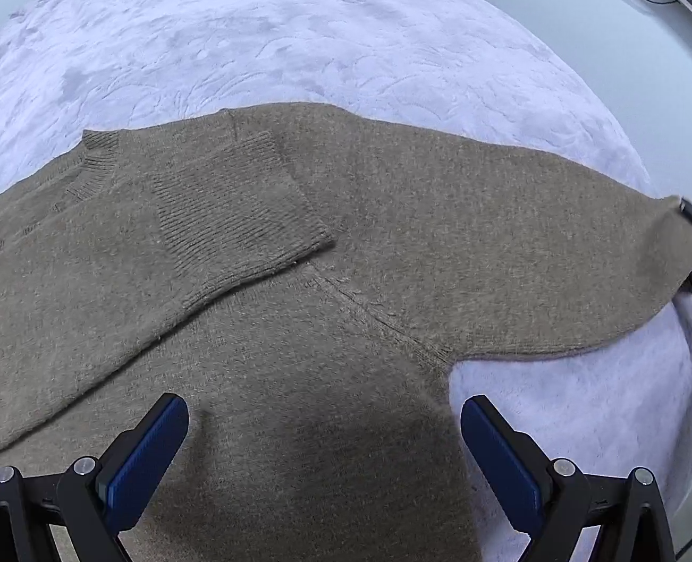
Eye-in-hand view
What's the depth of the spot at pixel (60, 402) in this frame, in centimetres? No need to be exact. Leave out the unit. 10
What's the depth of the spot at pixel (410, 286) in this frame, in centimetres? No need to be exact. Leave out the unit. 15
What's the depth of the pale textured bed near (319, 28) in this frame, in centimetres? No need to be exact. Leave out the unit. 22
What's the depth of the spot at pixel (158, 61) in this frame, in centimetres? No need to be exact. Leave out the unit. 19
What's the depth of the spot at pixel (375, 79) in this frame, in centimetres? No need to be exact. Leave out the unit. 21
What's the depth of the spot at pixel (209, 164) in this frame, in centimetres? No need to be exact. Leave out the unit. 16
